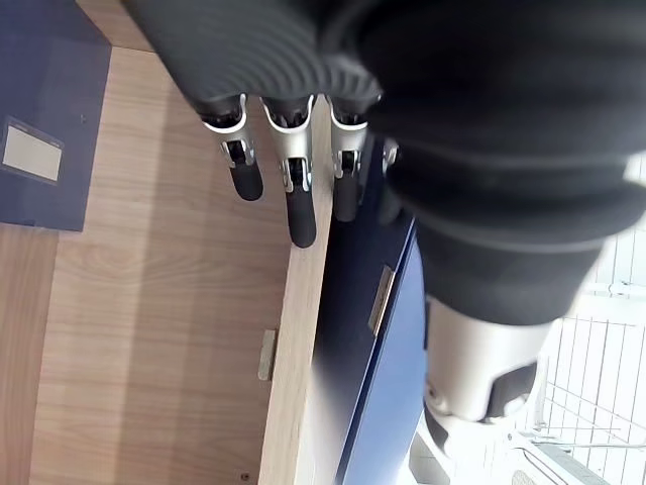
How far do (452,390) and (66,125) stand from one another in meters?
0.536

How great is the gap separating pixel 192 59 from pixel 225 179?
425 mm

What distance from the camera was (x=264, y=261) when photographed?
47.0 cm

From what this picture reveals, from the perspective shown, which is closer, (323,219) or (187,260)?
(323,219)

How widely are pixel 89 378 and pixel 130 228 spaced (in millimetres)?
232

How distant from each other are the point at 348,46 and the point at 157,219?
19.39 inches

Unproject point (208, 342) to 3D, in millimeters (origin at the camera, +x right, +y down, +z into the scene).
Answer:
(-186, 138, 463)

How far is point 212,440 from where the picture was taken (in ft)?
1.510

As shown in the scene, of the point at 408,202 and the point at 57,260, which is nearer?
the point at 408,202

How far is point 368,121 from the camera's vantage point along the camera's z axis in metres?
0.065

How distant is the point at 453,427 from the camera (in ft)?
0.224

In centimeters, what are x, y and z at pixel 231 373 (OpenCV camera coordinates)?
(-15.1, 18.6, 46.4)

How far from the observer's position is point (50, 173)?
1.260 ft

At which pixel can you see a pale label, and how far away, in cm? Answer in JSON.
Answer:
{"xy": [31, 153], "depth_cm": 35.1}

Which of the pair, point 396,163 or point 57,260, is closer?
point 396,163

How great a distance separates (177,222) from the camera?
0.469 meters

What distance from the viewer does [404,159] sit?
0.203 feet

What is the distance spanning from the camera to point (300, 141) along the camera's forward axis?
4.92 inches
